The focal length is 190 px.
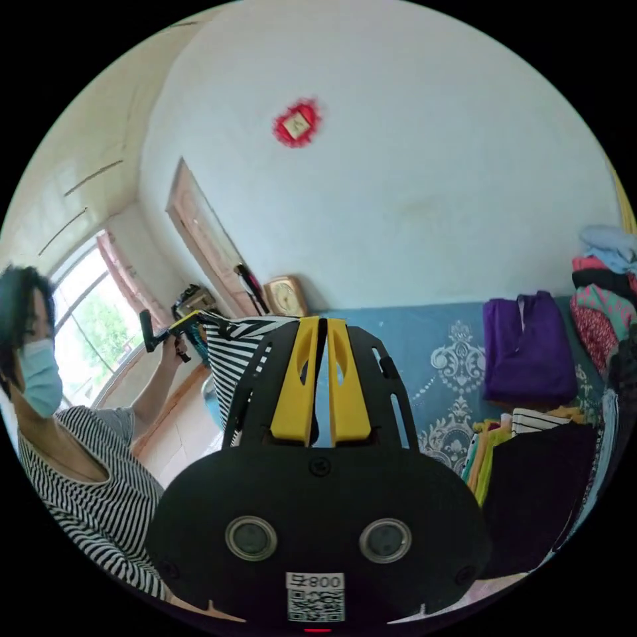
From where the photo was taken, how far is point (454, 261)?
2.314ft

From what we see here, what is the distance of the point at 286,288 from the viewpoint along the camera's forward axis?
138.5cm

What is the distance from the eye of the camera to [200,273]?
7.443 feet

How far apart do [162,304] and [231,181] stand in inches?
107.32

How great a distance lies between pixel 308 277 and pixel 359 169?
0.776 m

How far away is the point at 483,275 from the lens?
655 mm

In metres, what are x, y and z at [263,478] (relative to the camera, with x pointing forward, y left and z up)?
(0.041, 0.017, -0.044)

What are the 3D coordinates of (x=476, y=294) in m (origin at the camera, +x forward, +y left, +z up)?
(0.727, -0.775, 0.141)

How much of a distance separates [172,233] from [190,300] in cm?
103.0

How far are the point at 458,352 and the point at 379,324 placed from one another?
45.5cm

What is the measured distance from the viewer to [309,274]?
49.55 inches

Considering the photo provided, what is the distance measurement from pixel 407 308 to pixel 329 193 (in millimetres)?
740

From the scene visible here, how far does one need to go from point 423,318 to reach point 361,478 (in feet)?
3.174

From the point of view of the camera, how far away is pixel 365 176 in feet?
2.178

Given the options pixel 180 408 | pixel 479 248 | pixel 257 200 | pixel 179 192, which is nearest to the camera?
pixel 479 248

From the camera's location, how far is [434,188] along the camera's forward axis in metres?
0.555

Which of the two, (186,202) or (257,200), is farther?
(186,202)

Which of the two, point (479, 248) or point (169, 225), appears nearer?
point (479, 248)

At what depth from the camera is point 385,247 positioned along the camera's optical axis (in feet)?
2.798

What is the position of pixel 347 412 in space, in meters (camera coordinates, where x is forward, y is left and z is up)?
(0.065, -0.010, -0.034)

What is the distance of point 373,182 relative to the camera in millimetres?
666

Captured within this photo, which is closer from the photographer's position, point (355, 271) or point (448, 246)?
point (448, 246)

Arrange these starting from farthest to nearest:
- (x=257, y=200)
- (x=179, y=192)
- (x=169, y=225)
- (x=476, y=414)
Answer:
(x=169, y=225), (x=179, y=192), (x=257, y=200), (x=476, y=414)
